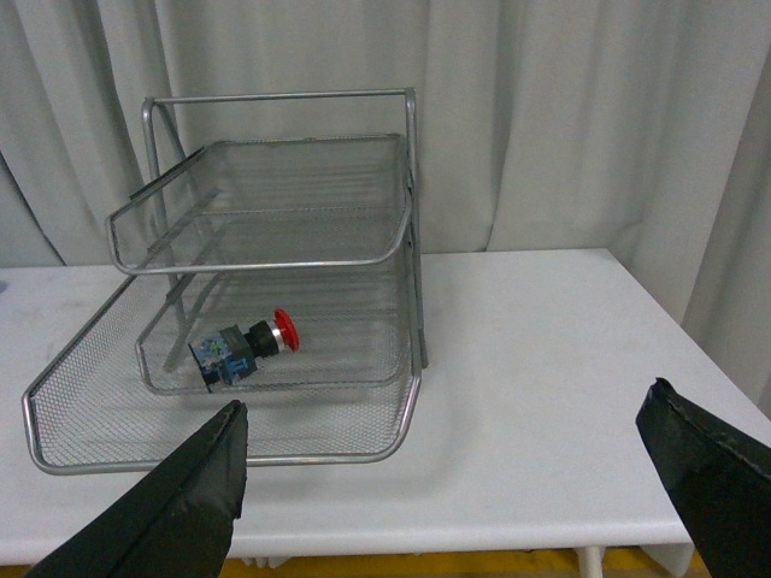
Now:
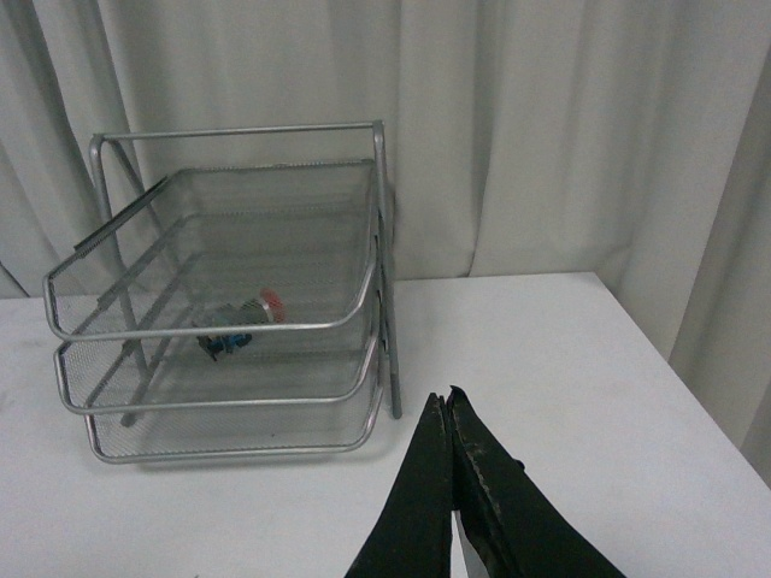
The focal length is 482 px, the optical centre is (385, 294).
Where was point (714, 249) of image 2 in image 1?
[723, 224]
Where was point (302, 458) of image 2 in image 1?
[336, 399]
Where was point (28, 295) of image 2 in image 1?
[65, 264]
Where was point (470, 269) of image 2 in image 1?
[488, 243]
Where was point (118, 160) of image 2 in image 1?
[165, 126]
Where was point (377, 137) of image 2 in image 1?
[410, 103]
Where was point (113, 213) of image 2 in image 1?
[161, 172]
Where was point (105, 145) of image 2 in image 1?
[155, 109]
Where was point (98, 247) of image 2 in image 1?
[149, 200]
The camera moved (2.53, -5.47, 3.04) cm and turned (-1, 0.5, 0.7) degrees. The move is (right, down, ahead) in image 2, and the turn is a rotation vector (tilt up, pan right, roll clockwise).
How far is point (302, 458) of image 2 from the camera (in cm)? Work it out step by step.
Same point in image 1: (336, 399)
Lens distortion: small
With the camera's turn undone = (336, 399) rotated by (1, -0.5, -0.7) degrees = (333, 391)
Disparity in y = 391 − 458 = -67 px
Pixels from centre = 391 − 294 = 97 px
Depth = (focal length × move down − pixels from centre × move ahead) ÷ disparity = (482 × (-5.47) − 97 × 3.04) ÷ (-67) = (-2636.54 − 294.88) ÷ (-67) = -2931.42 ÷ (-67) = 43.8 cm
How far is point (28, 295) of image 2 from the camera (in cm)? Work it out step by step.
Same point in image 1: (65, 264)
Lens distortion: small
With the camera's turn undone = (65, 264) rotated by (1, -0.5, -0.7) degrees = (58, 259)
Disparity in y = 259 − 295 = -36 px
Pixels from centre = 259 − 294 = -35 px
Depth = (focal length × move down − pixels from centre × move ahead) ÷ disparity = (482 × (-5.47) − (-35) × 3.04) ÷ (-36) = (-2636.54 − (-106.4)) ÷ (-36) = -2530.14 ÷ (-36) = 70.3 cm
